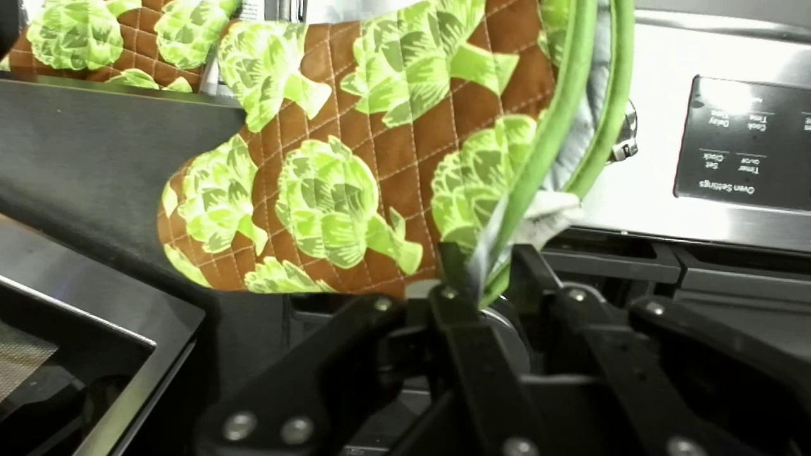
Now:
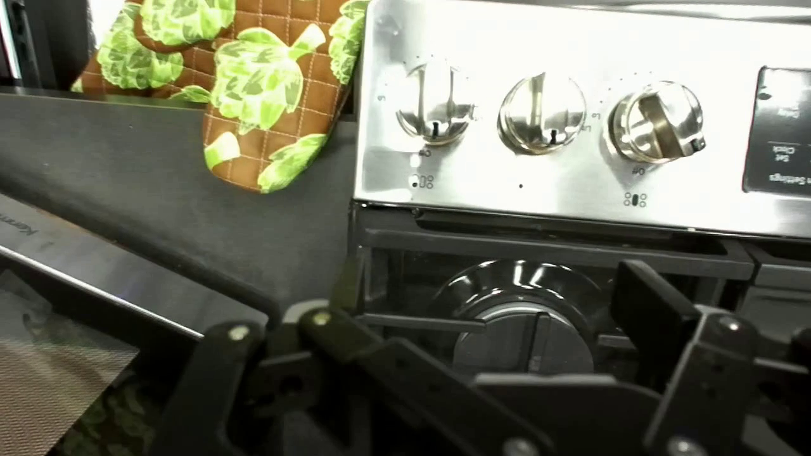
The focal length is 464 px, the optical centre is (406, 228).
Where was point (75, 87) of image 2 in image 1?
[1, 65]
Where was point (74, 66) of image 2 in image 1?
[3, 43]
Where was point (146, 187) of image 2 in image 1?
[75, 174]
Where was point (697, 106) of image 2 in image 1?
[632, 113]
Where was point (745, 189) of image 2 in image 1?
[676, 194]
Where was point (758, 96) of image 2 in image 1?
[691, 104]
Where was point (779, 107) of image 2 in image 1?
[710, 115]
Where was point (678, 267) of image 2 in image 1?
[609, 270]
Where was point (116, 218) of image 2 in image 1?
[43, 207]
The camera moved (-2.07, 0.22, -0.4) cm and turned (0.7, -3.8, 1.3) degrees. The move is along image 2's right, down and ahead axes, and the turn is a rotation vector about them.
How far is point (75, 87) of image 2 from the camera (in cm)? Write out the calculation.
Same point in image 1: (1, 65)
Lens distortion: small
Corrected for the turn = (1, 65) rotated by (-0.7, 3.8, -1.3) degrees = (51, 88)
Shift in x = 51 - 75 = -24 px
Pixels from centre = 51 - 406 = -355 px
Depth = (focal length * move right - pixels from centre * move ahead) / shift = (464 * (-2.07) - (-355) * (-0.4)) / (-24) = (-960.48 - 142) / (-24) = -1102.48 / (-24) = 45.9 cm
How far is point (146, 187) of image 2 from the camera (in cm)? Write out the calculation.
Same point in image 1: (75, 174)
Lens distortion: small
Corrected for the turn = (75, 174) rotated by (-0.7, 3.8, -1.3) degrees = (119, 189)
Shift in x = 119 - 146 = -27 px
Pixels from centre = 119 - 406 = -287 px
Depth = (focal length * move right - pixels from centre * move ahead) / shift = (464 * (-2.07) - (-287) * (-0.4)) / (-27) = (-960.48 - 114.8) / (-27) = -1075.28 / (-27) = 39.8 cm
